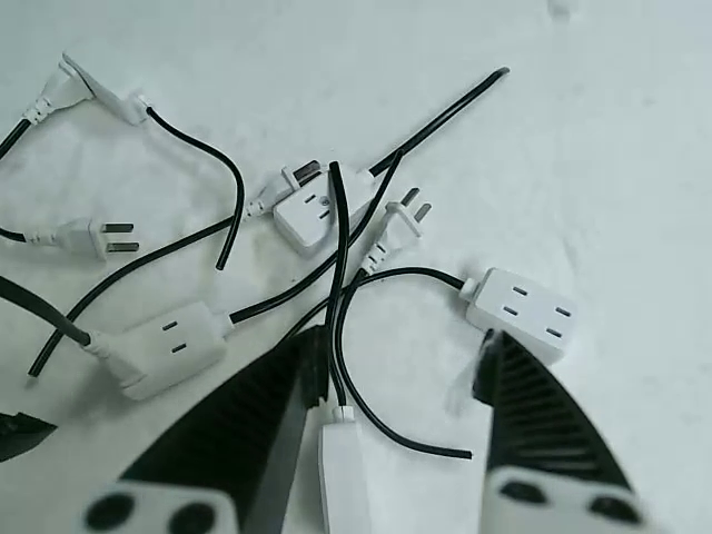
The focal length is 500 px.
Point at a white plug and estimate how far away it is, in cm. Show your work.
Location: (171, 347)
Endpoints: (153, 320), (171, 385)
Apparent size = sqrt((171 - 153)^2 + (385 - 320)^2) = 67 px
Real size ≈ 3.1 cm
Depth = focal length * real size / apparent size = 500 * 3.1 / 67 = 23.1 cm
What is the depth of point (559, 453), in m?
0.085
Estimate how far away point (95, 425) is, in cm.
23.4
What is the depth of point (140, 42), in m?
0.321
